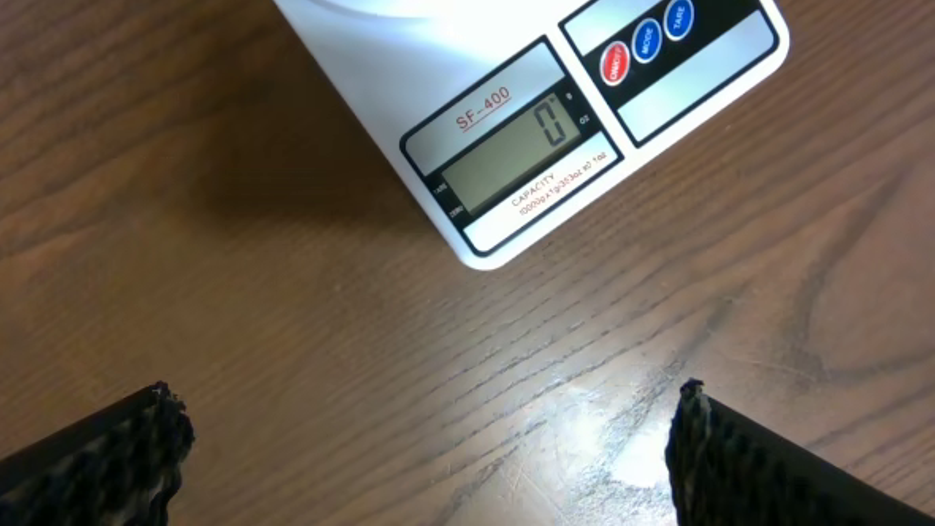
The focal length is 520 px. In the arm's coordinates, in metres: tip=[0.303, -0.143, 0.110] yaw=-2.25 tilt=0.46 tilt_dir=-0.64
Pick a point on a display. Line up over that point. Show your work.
Display: pixel (539, 135)
Where the gripper would land: (435, 322)
Error right in the image ~ 0.039 m
Error up in the image ~ 0.075 m
Image right, in the arm's axes = (cos(yaw), sin(yaw)) = (cos(-2.25), sin(-2.25)) = (-0.628, -0.778)
Image up, in the arm's axes = (-sin(yaw), cos(yaw)) = (0.778, -0.628)
Move = error right * image right + error up * image up = 0.039 * (-0.628, -0.778) + 0.075 * (0.778, -0.628) = (0.034, -0.077) m
Target = tip + move = (0.303, -0.143) + (0.034, -0.077) = (0.337, -0.220) m
Distance to move = sqrt(0.034**2 + (-0.077)**2) = 0.084 m
Lined up already (within 0.02 m)? 0.084 >= 0.02, so no
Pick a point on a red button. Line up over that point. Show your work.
Red button: pixel (615, 59)
Where the gripper would land: (435, 322)
Error right in the image ~ 0.066 m
Error up in the image ~ 0.102 m
Image right, in the arm's axes = (cos(yaw), sin(yaw)) = (cos(-2.25), sin(-2.25)) = (-0.628, -0.778)
Image up, in the arm's axes = (-sin(yaw), cos(yaw)) = (0.778, -0.628)
Move = error right * image right + error up * image up = 0.066 * (-0.628, -0.778) + 0.102 * (0.778, -0.628) = (0.038, -0.115) m
Target = tip + move = (0.303, -0.143) + (0.038, -0.115) = (0.341, -0.258) m
Distance to move = sqrt(0.038**2 + (-0.115)**2) = 0.121 m
Lined up already (within 0.02 m)? 0.121 >= 0.02, so no
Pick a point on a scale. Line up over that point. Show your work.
Scale: pixel (525, 72)
Where the gripper would land: (435, 322)
Error right in the image ~ 0.032 m
Error up in the image ~ 0.097 m
Image right, in the arm's axes = (cos(yaw), sin(yaw)) = (cos(-2.25), sin(-2.25)) = (-0.628, -0.778)
Image up, in the arm's axes = (-sin(yaw), cos(yaw)) = (0.778, -0.628)
Move = error right * image right + error up * image up = 0.032 * (-0.628, -0.778) + 0.097 * (0.778, -0.628) = (0.055, -0.086) m
Target = tip + move = (0.303, -0.143) + (0.055, -0.086) = (0.358, -0.229) m
Distance to move = sqrt(0.055**2 + (-0.086)**2) = 0.102 m
Lined up already (within 0.02 m)? 0.102 >= 0.02, so no
